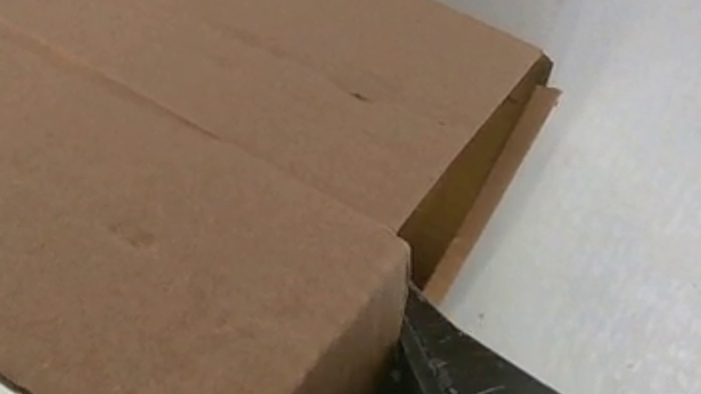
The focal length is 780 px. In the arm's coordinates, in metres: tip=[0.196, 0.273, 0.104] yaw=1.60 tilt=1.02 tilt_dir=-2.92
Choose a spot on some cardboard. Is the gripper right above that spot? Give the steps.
Cardboard: at (136, 140)
Spot straight below the gripper: (295, 282)
Offset right in the picture: about -0.008 m
Offset up in the picture: about 0.020 m
Picture right, in the arm's axes = (cos(yaw), sin(yaw)) = (cos(1.60), sin(1.60)) = (-0.029, 1.000)
Picture up, in the arm's axes = (-sin(yaw), cos(yaw)) = (-1.000, -0.029)
Move = offset right * picture right + offset up * picture up = -0.008 * (-0.029, 1.000) + 0.020 * (-1.000, -0.029) = (-0.020, -0.009) m
Target = tip + move = (0.196, 0.273) + (-0.020, -0.009) = (0.176, 0.264) m
Length of the move = sqrt((-0.020)^2 + (-0.009)^2) = 0.022 m
Lined up (within 0.02 m)? 0.022 >= 0.02, so no
